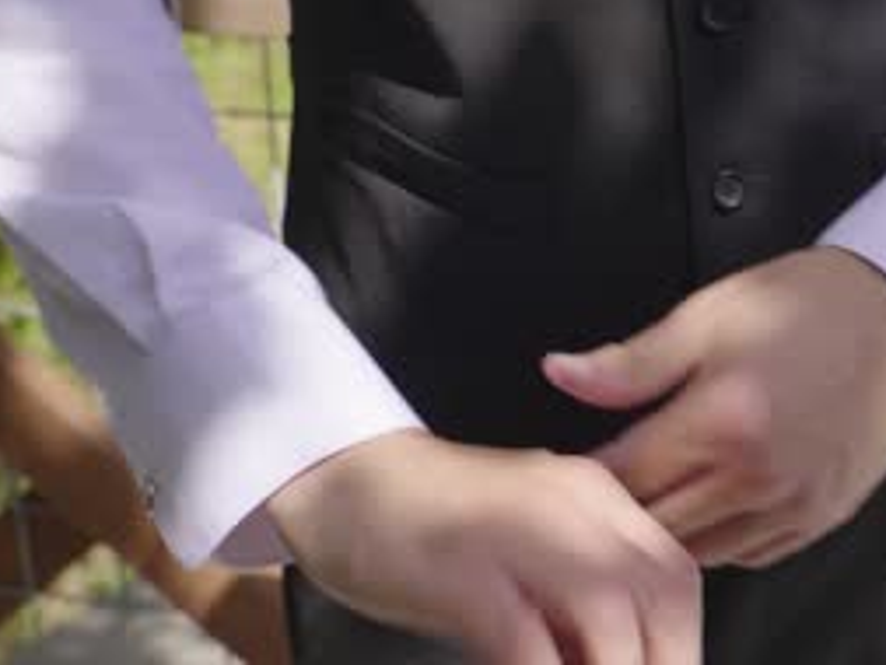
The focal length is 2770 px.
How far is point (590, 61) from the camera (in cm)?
128.8
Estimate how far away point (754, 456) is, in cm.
108.1
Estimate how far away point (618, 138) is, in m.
1.296
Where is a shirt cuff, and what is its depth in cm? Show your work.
Position in the image: (250, 411)
Opposite edges: (166, 540), (327, 302)
Apparent size = sqrt((327 - 166)**2 + (540 - 302)**2) = 287 px
Actual size ~ 11.5 cm
Distance from the camera = focal length * actual size / apparent size = 2770 * 11.5 / 287 = 111.0 cm
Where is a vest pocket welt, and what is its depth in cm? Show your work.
Position in the image: (435, 173)
Opposite edges: (323, 120), (548, 222)
Apparent size = sqrt((548 - 323)**2 + (222 - 120)**2) = 247 px
Actual size ~ 11.6 cm
Distance from the camera = focal length * actual size / apparent size = 2770 * 11.6 / 247 = 130.1 cm
